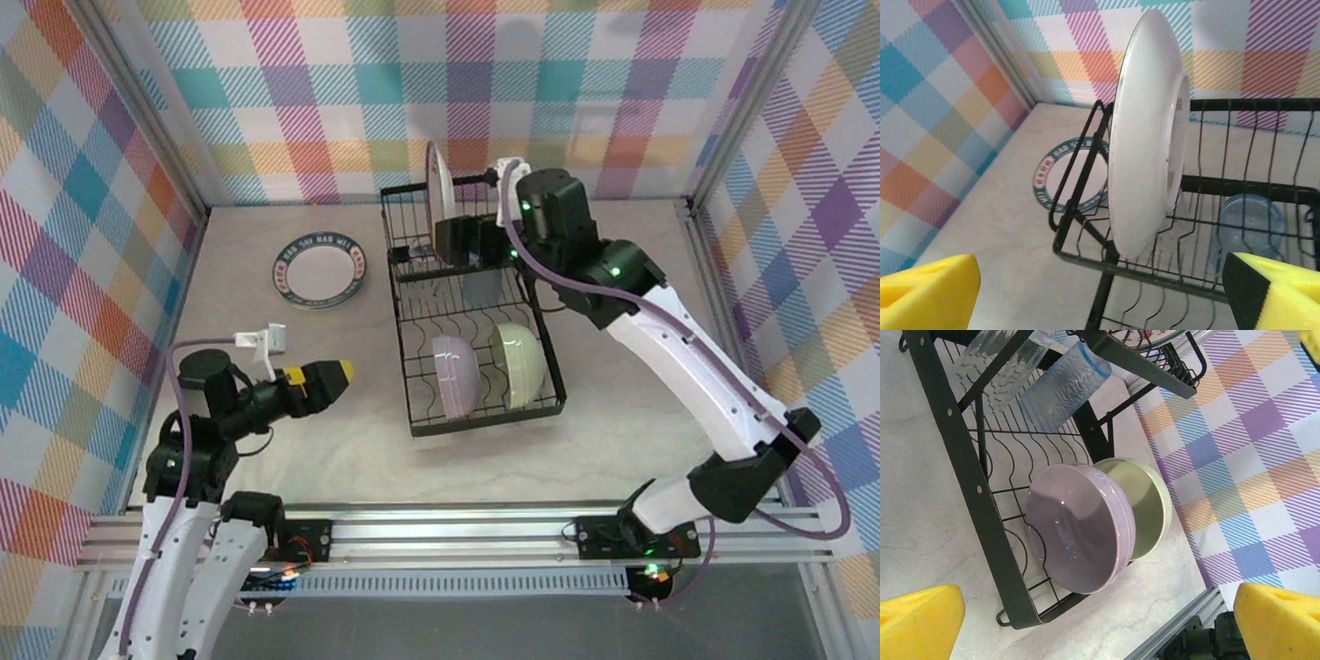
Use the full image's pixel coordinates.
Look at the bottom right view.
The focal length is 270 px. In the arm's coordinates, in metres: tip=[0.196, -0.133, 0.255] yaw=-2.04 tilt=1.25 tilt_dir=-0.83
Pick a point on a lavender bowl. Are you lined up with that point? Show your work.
Lavender bowl: pixel (1079, 529)
Going straight down, the gripper lands at: (890, 656)
Error right in the image ≈ 0.154 m
Error up in the image ≈ 0.160 m
Image right, in the arm's axes = (cos(yaw), sin(yaw)) = (cos(-2.04), sin(-2.04)) = (-0.452, -0.892)
Image up, in the arm's axes = (-sin(yaw), cos(yaw)) = (0.892, -0.452)
Move = error right × image right + error up × image up = 0.154 × (-0.452, -0.892) + 0.160 × (0.892, -0.452) = (0.073, -0.210) m
Target = tip + move = (0.196, -0.133) + (0.073, -0.210) = (0.269, -0.343) m
Length of the move = √(0.073² + (-0.210)²) = 0.222 m
Lined up (within 0.02 m)? 0.222 ≥ 0.02, so no
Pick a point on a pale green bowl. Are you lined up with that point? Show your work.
Pale green bowl: pixel (1151, 502)
Going straight down, the gripper lands at: (890, 656)
Error right in the image ≈ 0.202 m
Error up in the image ≈ 0.186 m
Image right, in the arm's axes = (cos(yaw), sin(yaw)) = (cos(-2.04), sin(-2.04)) = (-0.452, -0.892)
Image up, in the arm's axes = (-sin(yaw), cos(yaw)) = (0.892, -0.452)
Move = error right × image right + error up × image up = 0.202 × (-0.452, -0.892) + 0.186 × (0.892, -0.452) = (0.075, -0.264) m
Target = tip + move = (0.196, -0.133) + (0.075, -0.264) = (0.271, -0.397) m
Length of the move = √(0.075² + (-0.264)²) = 0.274 m
Lined up (within 0.02 m)? 0.274 ≥ 0.02, so no
